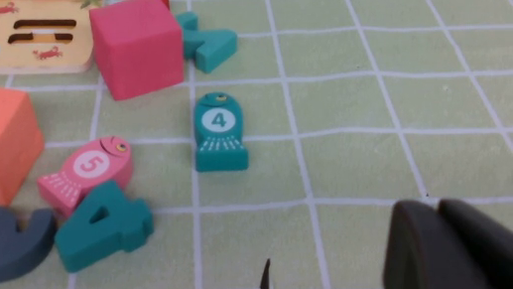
**Question:** If a robot told to pick up whichever of the teal fish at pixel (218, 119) or the magenta cube at pixel (137, 32) is on the left grabbed the wrong one, which did it grab?
**Answer:** the teal fish

**Question:** To bring the teal fish toward the magenta cube at pixel (137, 32), should the gripper drag it rightward in the image?
**Answer:** no

**Question:** If this photo were mirrored left to right, would the part of the board at pixel (35, 35) end up on the left half?
**Answer:** no

